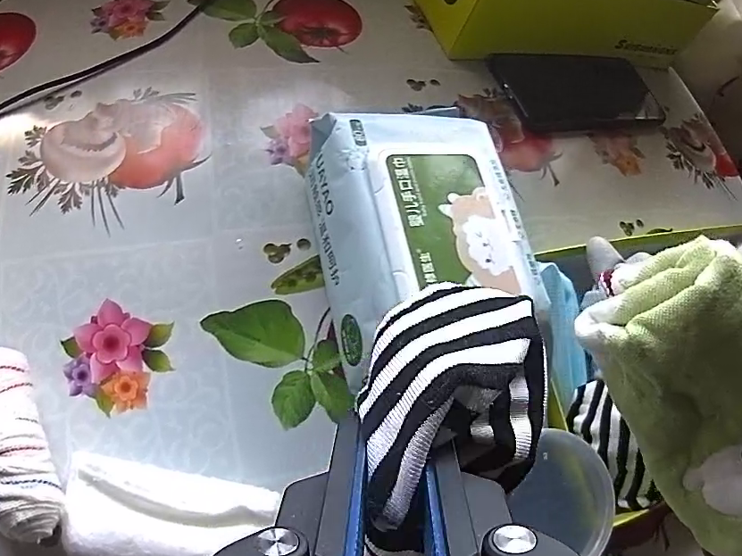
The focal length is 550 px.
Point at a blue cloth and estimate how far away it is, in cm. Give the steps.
Position in the image: (566, 358)
Edge pixels: (558, 269), (572, 399)
Apparent size = √((572 - 558)² + (399 - 269)²) = 131 px
Real size ≈ 6.9 cm
Depth = focal length × real size / apparent size = 550 × 6.9 / 131 = 29.0 cm
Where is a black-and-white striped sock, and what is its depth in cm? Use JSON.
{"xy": [457, 358], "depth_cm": 11.1}
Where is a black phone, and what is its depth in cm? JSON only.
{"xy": [556, 92], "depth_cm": 39.9}
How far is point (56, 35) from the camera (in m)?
0.309
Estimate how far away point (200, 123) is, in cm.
31.1
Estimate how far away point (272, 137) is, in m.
0.321
